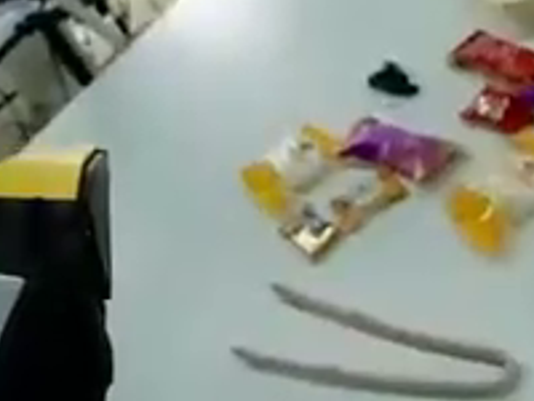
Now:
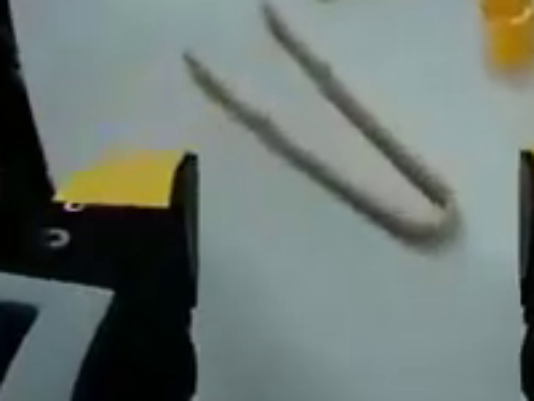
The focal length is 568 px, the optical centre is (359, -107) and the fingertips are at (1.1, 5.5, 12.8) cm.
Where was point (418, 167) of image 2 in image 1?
[466, 349]
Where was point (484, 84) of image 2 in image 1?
[480, 271]
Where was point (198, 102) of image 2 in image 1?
[261, 380]
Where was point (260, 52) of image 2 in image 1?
[295, 323]
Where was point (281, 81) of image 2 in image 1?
[325, 337]
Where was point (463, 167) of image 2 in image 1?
[498, 333]
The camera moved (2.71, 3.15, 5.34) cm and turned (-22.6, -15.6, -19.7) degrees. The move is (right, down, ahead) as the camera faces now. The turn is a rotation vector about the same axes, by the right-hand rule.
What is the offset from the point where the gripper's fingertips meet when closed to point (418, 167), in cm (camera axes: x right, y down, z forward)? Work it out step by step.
Match in image 1: (466, 349)
Lens distortion: too large to triangulate
Depth ≈ 18.2 cm
Right of the camera ≈ 2.0 cm
Down from the camera ≈ 9.6 cm
Offset = (right, down, depth) - fingertips = (2.0, 9.6, 18.2) - (1.1, 5.5, 12.8) = (0.9, 4.1, 5.4) cm
Is that point where the fingertips would close? no
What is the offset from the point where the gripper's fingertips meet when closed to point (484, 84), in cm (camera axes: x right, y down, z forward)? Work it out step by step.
Match in image 1: (480, 271)
Lens distortion: too large to triangulate
Depth ≈ 20.7 cm
Right of the camera ≈ 4.8 cm
Down from the camera ≈ 7.4 cm
Offset = (right, down, depth) - fingertips = (4.8, 7.4, 20.7) - (1.1, 5.5, 12.8) = (3.7, 1.9, 7.9) cm
Is that point where the fingertips would close? no
